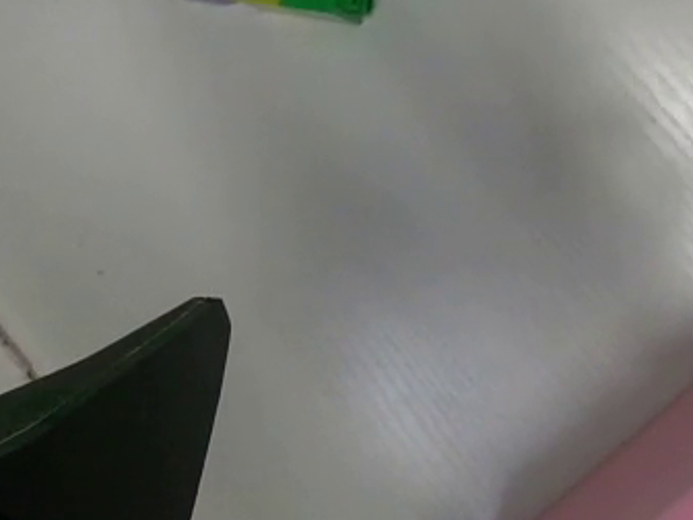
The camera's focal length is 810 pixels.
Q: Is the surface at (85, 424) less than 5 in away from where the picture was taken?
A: Yes
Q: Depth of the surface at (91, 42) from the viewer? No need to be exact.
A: 13 in
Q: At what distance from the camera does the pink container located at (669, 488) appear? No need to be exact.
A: 9 in
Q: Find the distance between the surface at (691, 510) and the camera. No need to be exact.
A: 11 in
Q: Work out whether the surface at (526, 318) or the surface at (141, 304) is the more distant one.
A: The surface at (141, 304)
